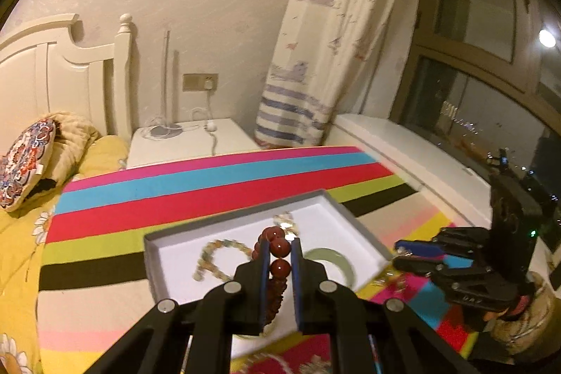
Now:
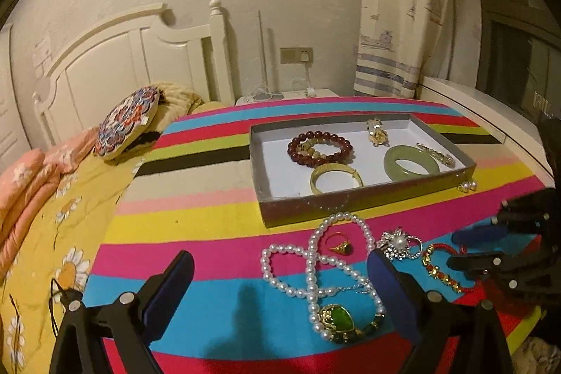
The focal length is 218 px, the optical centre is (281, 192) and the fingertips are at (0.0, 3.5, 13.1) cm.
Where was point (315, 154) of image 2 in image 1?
[217, 273]
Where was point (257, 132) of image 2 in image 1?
[153, 240]
